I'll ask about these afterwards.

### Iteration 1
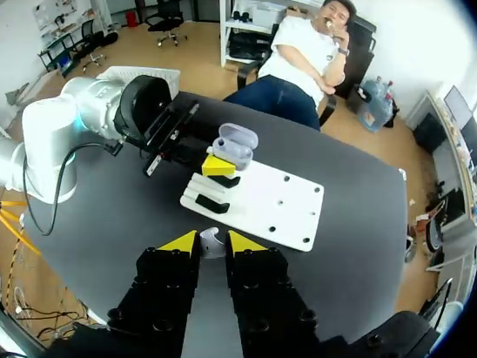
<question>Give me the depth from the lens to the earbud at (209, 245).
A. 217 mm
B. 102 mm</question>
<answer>B</answer>

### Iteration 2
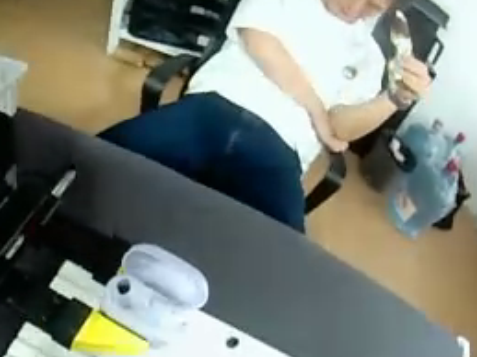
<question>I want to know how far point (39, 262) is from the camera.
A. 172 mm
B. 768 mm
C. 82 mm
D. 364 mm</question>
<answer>D</answer>

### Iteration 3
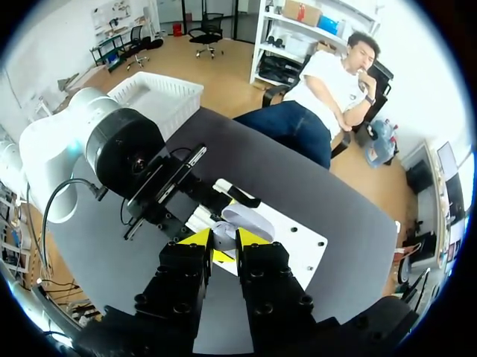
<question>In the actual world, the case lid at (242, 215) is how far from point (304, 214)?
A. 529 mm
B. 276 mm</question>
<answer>B</answer>
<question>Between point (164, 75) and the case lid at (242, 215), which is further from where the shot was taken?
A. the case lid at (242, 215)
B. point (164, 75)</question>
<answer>B</answer>
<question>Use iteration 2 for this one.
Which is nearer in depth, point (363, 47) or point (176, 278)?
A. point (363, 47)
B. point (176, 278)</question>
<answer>B</answer>
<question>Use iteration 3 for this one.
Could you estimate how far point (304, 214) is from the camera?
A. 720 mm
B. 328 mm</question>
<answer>B</answer>
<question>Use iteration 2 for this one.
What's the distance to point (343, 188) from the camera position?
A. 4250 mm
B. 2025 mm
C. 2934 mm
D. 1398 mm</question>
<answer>B</answer>
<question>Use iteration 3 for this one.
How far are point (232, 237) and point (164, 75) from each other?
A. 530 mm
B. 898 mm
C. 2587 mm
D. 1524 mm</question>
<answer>C</answer>
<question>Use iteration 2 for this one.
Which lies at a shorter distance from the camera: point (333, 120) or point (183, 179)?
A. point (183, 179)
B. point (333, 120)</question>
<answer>A</answer>
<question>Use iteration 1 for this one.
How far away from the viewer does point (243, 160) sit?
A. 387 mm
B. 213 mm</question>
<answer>B</answer>
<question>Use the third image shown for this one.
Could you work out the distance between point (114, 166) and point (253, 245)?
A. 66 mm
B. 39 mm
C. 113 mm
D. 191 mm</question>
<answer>C</answer>
